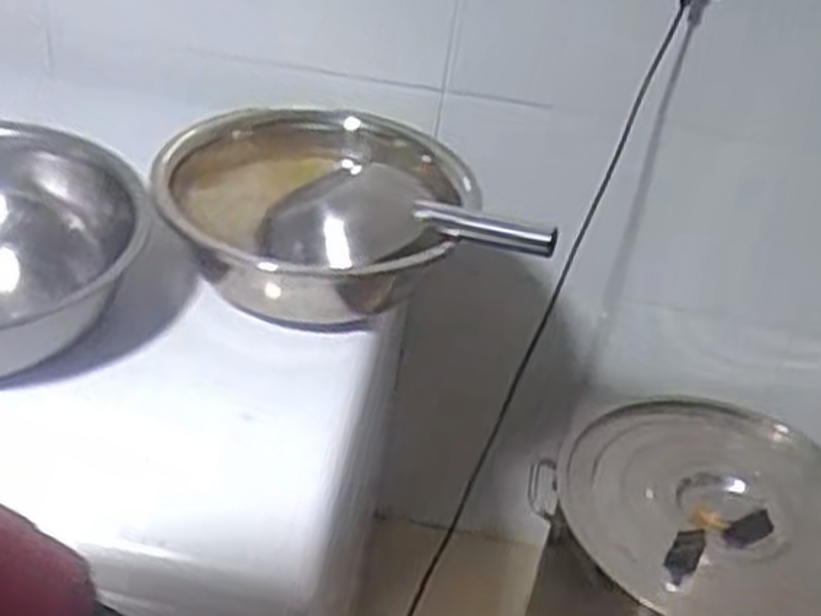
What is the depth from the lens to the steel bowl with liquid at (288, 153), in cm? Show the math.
Opposite edges: (150, 191), (481, 206)
Actual size across the line of sight ≈ 37.5 cm
Apparent size = √((481 − 150)² + (206 − 191)²) = 331 px
Focal length ≈ 1040 px
Distance = focal length × actual size ÷ apparent size = 1040 × 37.5 ÷ 331 = 117.8 cm
